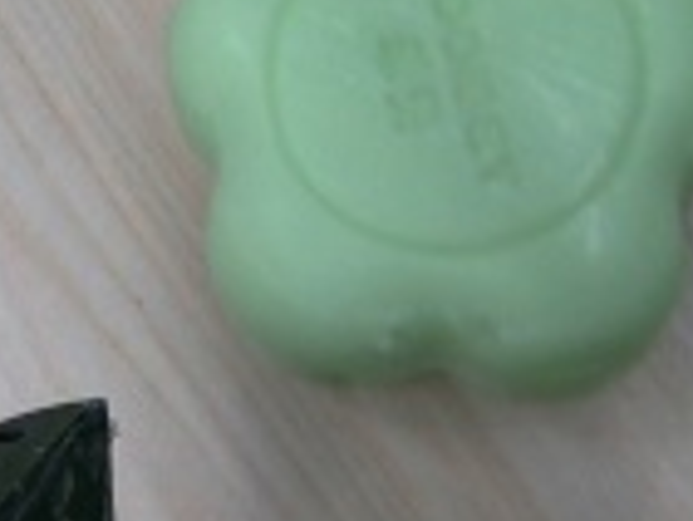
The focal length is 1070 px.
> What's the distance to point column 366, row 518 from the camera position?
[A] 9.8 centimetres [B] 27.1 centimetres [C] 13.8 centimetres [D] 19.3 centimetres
C
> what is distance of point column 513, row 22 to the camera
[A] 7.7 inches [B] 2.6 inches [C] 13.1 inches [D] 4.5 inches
D
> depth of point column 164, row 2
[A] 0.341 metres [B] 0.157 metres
B
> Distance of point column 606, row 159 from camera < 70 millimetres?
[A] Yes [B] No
B
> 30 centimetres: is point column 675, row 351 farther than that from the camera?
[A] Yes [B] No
B
